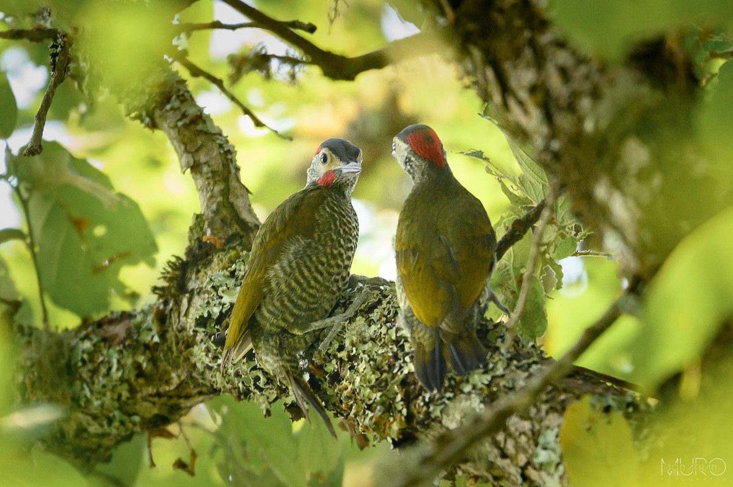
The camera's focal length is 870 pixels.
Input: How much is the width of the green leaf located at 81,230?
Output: Something like 7.2 centimetres.
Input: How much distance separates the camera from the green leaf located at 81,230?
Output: 58.0 centimetres.
